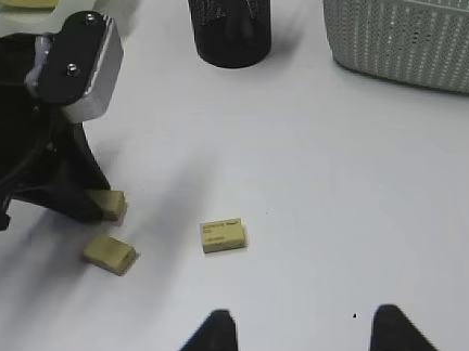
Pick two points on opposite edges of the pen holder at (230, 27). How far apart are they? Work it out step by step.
Physical size: about 7.1 cm
Opposite edges: (194, 34), (270, 34)
Apparent size = 270 - 194 = 76 px
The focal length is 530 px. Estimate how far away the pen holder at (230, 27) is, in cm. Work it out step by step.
Depth = focal length * physical size / apparent size = 530 * 7.1 / 76 = 49.5 cm
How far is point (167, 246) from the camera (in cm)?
39.4
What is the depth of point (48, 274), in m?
0.377
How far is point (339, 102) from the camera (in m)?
0.491
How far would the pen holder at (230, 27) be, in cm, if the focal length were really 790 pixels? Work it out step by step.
Depth = focal length * physical size / apparent size = 790 * 7.1 / 76 = 73.8 cm
